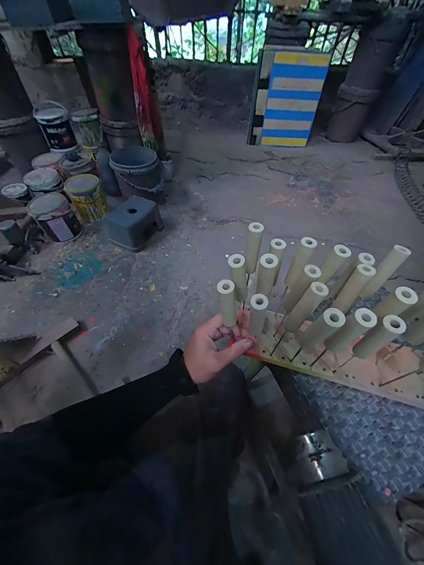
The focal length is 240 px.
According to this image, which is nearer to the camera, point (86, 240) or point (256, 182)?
point (86, 240)

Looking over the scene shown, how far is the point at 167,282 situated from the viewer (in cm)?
115.5

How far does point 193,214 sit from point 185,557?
57.48 inches

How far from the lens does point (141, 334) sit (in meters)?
0.97

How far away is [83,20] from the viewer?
1.06 m

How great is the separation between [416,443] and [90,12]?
5.743ft

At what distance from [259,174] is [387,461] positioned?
1846 mm

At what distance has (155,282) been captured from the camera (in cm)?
115.8

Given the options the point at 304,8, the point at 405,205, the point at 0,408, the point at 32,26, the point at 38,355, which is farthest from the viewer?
the point at 304,8

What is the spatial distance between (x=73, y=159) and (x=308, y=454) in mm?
2000

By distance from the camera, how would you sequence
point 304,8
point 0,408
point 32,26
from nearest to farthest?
point 0,408 < point 32,26 < point 304,8

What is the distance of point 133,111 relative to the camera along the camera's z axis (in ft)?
4.59

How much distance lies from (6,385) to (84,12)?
5.105 ft

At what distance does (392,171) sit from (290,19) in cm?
130.6

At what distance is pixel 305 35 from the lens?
1.84 meters

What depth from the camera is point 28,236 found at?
1.28 meters

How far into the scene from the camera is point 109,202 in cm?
168.0

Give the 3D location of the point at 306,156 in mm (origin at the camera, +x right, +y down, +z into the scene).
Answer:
(825, -1100, 2077)

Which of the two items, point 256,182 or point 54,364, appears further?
point 256,182

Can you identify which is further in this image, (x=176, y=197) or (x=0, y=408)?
(x=176, y=197)

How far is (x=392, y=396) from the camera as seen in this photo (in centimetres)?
35.0

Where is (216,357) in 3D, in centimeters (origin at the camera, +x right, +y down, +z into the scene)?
(0.7, 10.8, 34.0)

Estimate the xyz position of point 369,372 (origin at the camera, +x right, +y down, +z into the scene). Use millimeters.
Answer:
(242, 138, 364)
